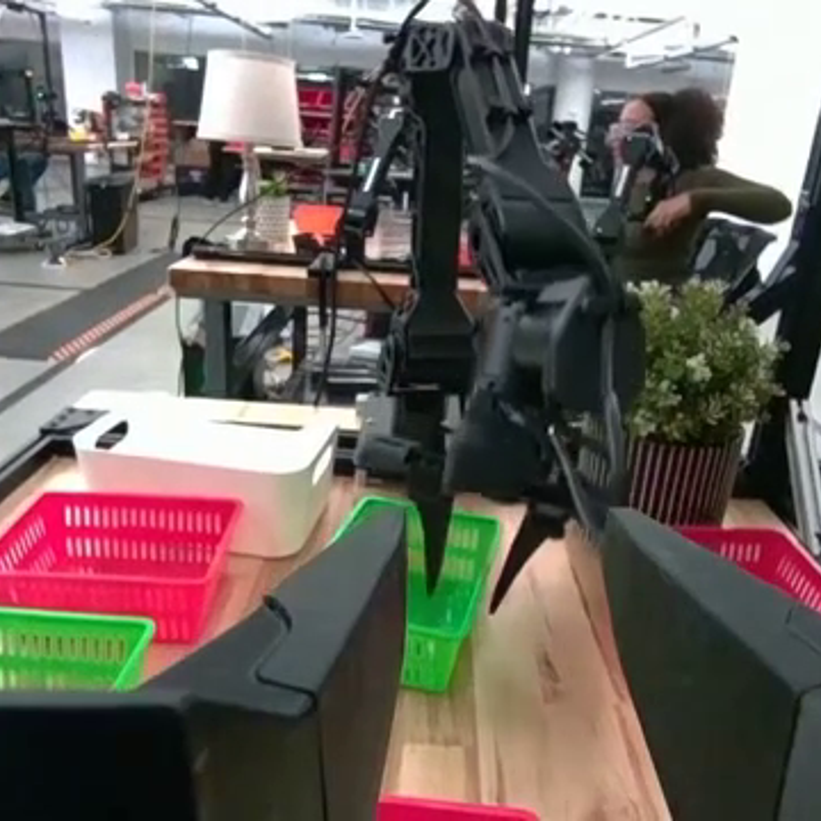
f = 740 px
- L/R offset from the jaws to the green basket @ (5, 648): 26.9 centimeters left
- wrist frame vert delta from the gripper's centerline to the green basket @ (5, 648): 21.6 centimeters down
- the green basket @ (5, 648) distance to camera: 42.5 centimeters
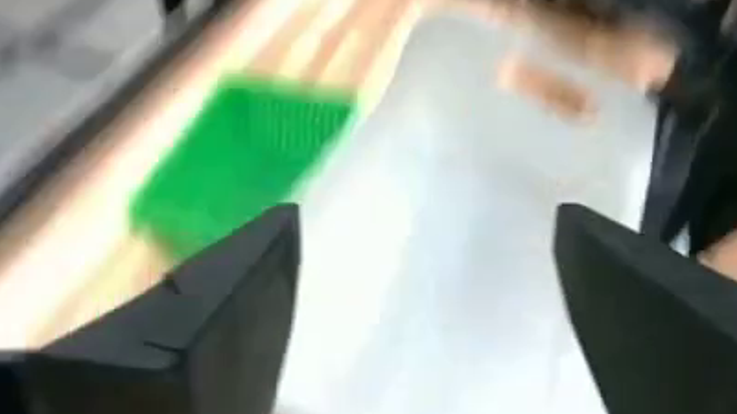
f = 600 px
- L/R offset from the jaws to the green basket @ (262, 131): 10.9 centimeters left
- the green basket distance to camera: 48.3 centimeters
